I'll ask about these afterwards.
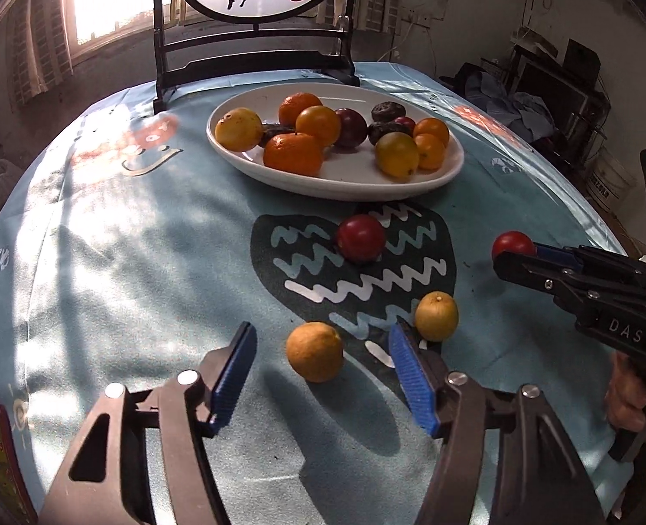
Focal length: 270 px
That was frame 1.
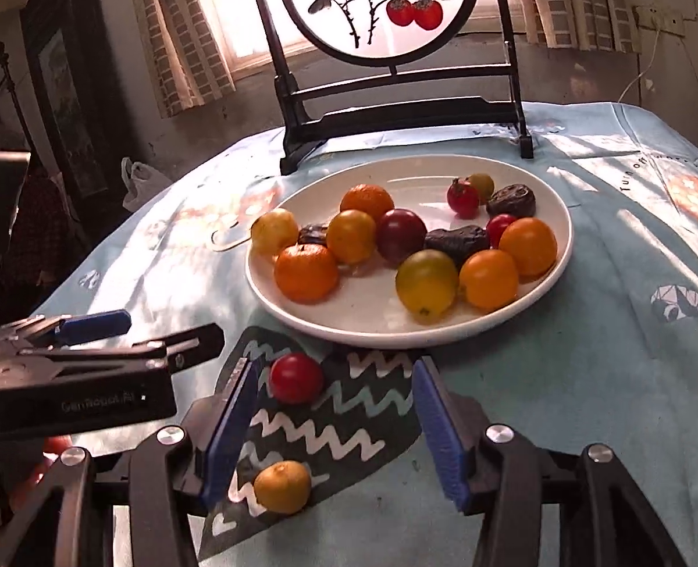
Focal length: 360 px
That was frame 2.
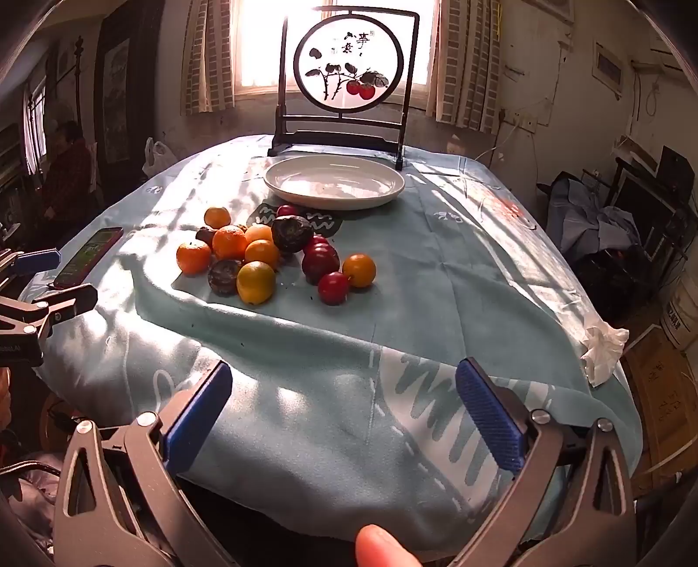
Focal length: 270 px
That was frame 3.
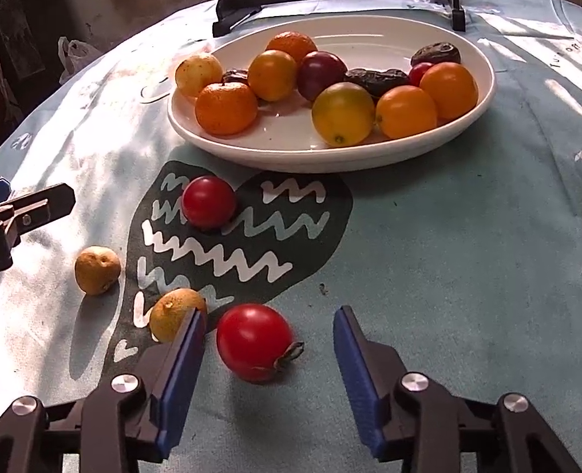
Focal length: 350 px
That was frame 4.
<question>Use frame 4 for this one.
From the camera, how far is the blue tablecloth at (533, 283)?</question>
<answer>13.8 centimeters</answer>
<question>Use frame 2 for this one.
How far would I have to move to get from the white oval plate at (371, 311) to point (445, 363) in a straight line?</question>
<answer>6.4 centimeters</answer>
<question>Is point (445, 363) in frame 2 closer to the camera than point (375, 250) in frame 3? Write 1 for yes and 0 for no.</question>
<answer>1</answer>
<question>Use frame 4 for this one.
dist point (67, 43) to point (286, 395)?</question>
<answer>138.7 centimeters</answer>
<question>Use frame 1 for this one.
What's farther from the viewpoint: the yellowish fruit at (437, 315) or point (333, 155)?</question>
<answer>point (333, 155)</answer>
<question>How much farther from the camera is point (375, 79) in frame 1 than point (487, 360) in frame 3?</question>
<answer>26.2 centimeters</answer>
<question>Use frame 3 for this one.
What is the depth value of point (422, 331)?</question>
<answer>24.2 centimeters</answer>
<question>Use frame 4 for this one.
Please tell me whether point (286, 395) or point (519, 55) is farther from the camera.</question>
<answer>point (519, 55)</answer>
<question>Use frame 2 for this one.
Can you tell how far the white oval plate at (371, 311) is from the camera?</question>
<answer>23.8 centimeters</answer>
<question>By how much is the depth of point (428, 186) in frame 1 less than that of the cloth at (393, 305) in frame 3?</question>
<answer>9.5 centimeters</answer>
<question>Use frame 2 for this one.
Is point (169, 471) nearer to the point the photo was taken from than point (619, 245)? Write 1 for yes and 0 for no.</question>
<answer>1</answer>
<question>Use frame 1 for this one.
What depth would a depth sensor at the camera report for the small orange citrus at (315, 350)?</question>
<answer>11.2 centimeters</answer>
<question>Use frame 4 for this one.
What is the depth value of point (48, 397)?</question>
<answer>14.2 centimeters</answer>
